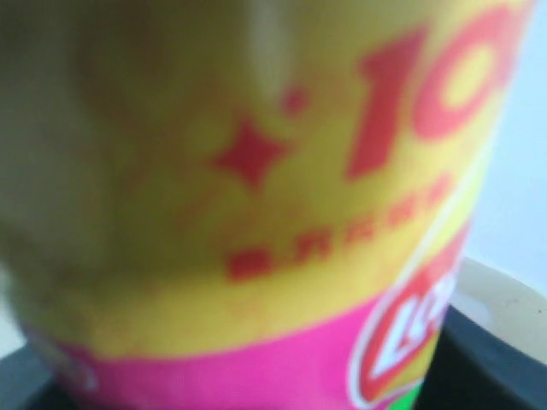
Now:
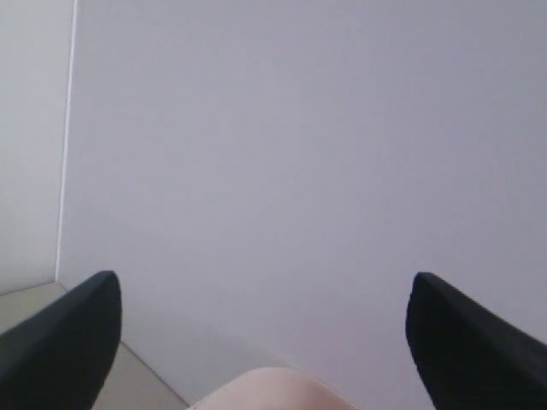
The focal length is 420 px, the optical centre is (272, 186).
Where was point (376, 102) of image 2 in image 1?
out of view
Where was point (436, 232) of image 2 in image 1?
out of view
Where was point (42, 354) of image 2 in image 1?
on the gripper
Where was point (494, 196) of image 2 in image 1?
out of view
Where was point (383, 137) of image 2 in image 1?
out of view
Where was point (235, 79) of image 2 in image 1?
out of view
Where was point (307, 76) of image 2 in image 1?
out of view
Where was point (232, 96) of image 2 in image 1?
out of view
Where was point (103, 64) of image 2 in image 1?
out of view
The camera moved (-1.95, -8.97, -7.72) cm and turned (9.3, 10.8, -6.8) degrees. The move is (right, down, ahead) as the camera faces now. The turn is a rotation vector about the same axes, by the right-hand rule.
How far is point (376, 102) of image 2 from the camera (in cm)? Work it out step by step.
In image 1: out of view, so can't triangulate
Estimated depth ≈ 35.3 cm
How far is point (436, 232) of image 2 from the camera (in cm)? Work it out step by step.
In image 1: out of view, so can't triangulate
Estimated depth ≈ 32.9 cm
